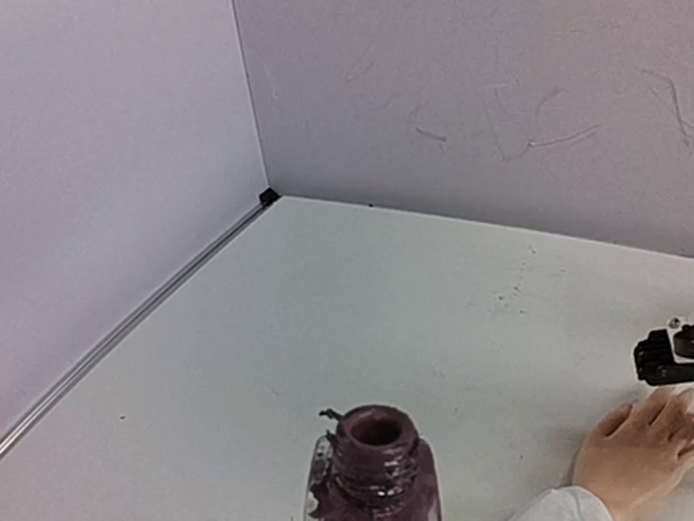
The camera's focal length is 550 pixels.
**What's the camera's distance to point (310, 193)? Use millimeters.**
about 916 millimeters

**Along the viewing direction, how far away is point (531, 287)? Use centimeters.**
about 60.8 centimeters

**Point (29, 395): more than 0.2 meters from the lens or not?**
yes

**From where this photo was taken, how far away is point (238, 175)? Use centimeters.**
about 87.5 centimeters

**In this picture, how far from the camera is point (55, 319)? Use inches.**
about 23.5 inches

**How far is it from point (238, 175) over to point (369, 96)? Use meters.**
about 0.255 meters

